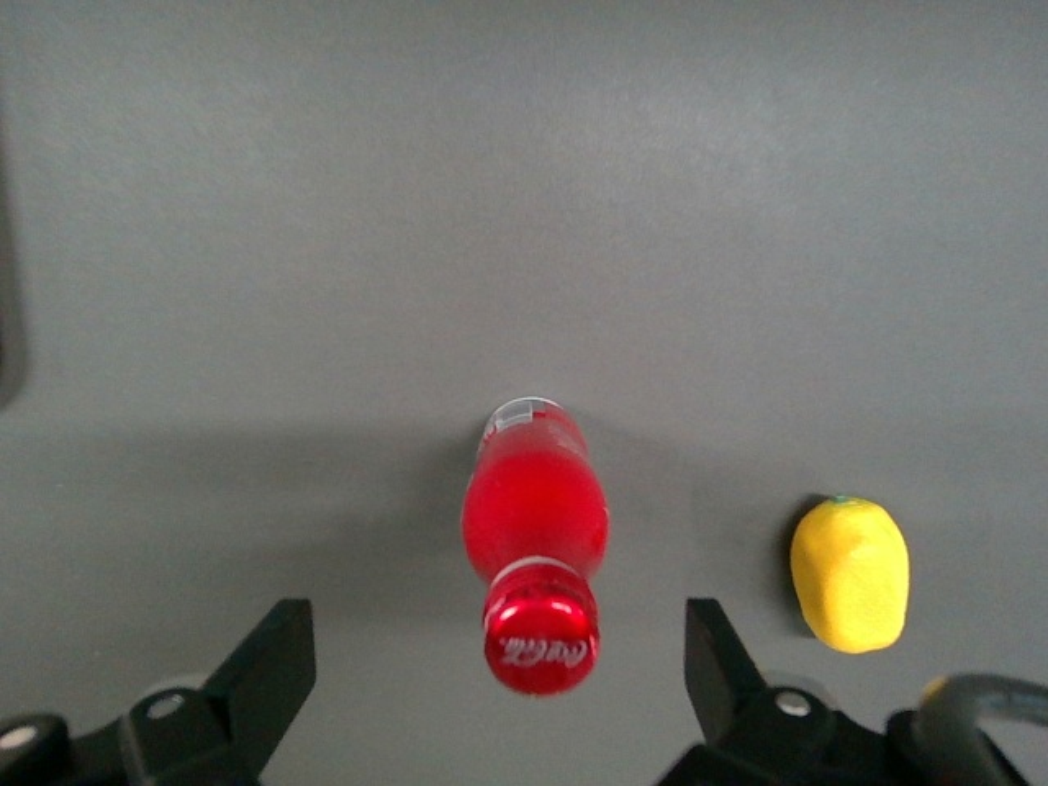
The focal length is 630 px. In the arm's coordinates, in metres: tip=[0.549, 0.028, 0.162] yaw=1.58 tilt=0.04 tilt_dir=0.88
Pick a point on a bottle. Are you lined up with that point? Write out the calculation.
Bottle: pixel (536, 508)
Spot straight below the gripper: (491, 610)
Offset right in the image ~ 0.012 m
Offset up in the image ~ 0.014 m
Image right, in the arm's axes = (cos(yaw), sin(yaw)) = (cos(1.58), sin(1.58)) = (-0.009, 1.000)
Image up, in the arm's axes = (-sin(yaw), cos(yaw)) = (-1.000, -0.009)
Move = offset right * image right + offset up * image up = 0.012 * (-0.009, 1.000) + 0.014 * (-1.000, -0.009) = (-0.014, 0.012) m
Goal = tip + move = (0.549, 0.028) + (-0.014, 0.012) = (0.535, 0.040) m
Distance to move = sqrt((-0.014)**2 + 0.012**2) = 0.018 m
Lined up (within 0.02 m)? 0.018 < 0.02, so yes
